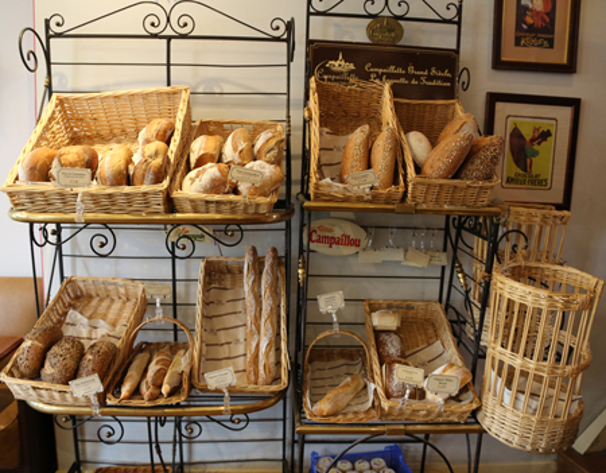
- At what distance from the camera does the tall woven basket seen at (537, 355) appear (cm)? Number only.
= 176
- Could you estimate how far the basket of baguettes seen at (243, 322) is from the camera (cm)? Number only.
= 207
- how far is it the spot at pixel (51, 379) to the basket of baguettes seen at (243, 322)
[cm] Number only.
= 71
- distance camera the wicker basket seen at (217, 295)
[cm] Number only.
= 211
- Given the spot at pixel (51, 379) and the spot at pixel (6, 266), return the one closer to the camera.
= spot at pixel (51, 379)
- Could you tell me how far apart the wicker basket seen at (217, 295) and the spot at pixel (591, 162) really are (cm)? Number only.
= 183
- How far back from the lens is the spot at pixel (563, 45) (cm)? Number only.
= 229
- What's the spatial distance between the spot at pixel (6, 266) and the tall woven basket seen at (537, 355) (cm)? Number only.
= 226
